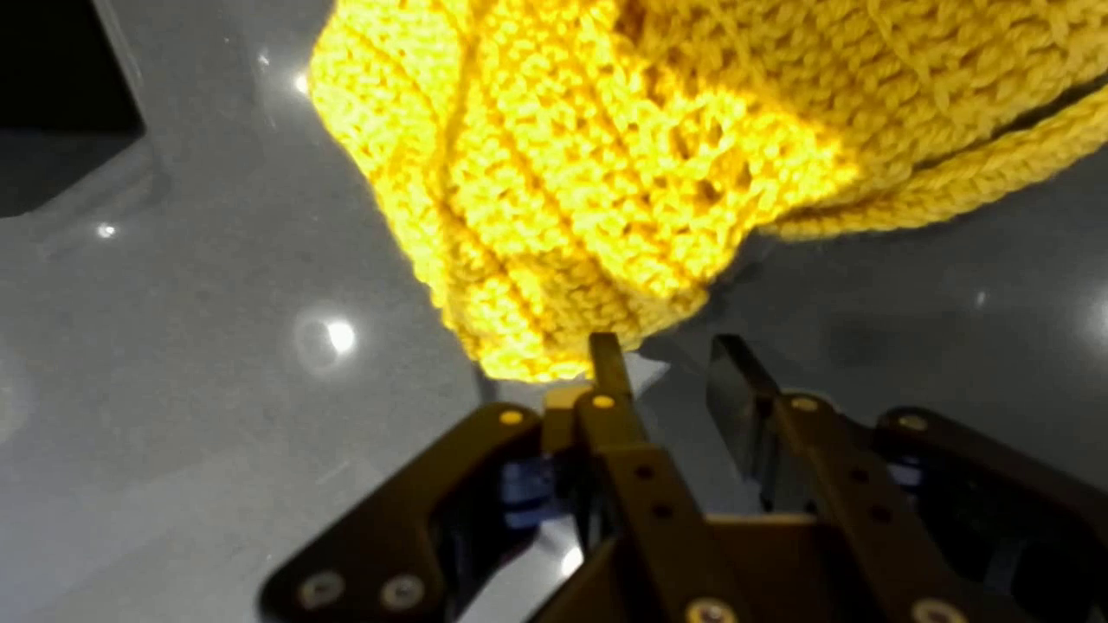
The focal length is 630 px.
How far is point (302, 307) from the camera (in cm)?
25.7
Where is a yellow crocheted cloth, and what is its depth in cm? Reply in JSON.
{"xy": [578, 135], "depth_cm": 16.1}
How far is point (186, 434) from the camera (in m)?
0.302
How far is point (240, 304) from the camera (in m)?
0.270
